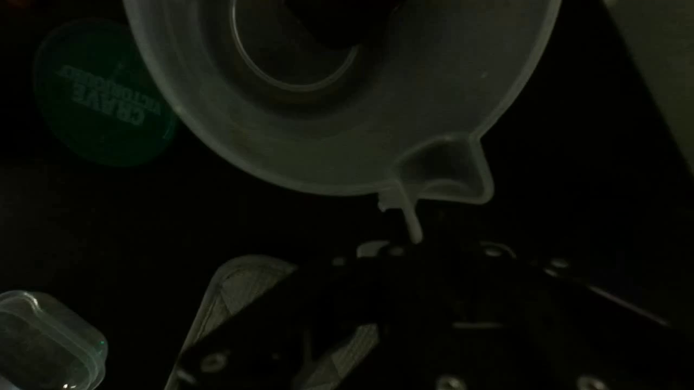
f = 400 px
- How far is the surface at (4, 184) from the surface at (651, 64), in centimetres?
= 40.7
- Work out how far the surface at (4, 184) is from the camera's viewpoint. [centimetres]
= 25.5
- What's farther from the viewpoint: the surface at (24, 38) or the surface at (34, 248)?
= surface at (34, 248)
